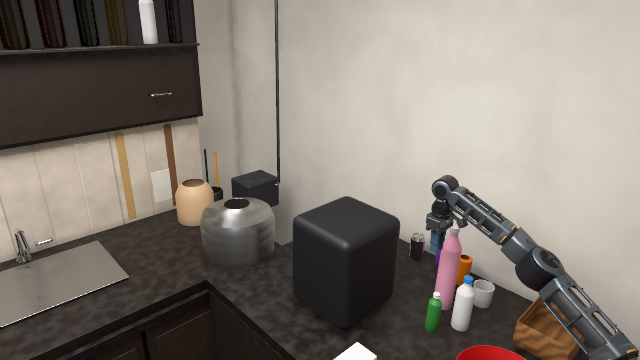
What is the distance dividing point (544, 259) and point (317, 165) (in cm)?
151.1

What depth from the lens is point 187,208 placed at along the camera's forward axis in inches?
86.21

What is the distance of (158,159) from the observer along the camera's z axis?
2.253 metres

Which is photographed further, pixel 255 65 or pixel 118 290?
pixel 255 65

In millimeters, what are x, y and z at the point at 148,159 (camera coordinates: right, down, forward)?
(-910, -109, 2214)

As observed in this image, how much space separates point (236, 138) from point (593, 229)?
2.277 m

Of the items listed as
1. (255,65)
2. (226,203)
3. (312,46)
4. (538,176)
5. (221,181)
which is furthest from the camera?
(221,181)

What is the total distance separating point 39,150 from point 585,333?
7.043 feet

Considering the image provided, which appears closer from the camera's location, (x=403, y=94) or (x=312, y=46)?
(x=403, y=94)

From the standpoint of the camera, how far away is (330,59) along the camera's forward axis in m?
2.204

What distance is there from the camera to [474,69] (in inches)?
65.20

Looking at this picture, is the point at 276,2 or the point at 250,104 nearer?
the point at 276,2

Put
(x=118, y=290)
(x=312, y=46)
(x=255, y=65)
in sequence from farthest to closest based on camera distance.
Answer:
(x=255, y=65), (x=312, y=46), (x=118, y=290)

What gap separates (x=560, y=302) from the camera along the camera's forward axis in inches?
44.41

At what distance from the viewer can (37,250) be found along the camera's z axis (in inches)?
77.51

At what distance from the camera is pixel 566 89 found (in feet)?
4.723

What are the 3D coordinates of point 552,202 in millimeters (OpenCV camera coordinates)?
(873, 85, 1567)

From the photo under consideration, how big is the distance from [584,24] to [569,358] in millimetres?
1091

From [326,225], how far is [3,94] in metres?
1.366

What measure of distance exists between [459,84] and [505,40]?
24.0cm

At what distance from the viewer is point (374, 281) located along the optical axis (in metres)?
1.555

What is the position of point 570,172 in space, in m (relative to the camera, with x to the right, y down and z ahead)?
(0.898, -0.027, 1.496)

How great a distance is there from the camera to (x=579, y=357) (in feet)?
4.757
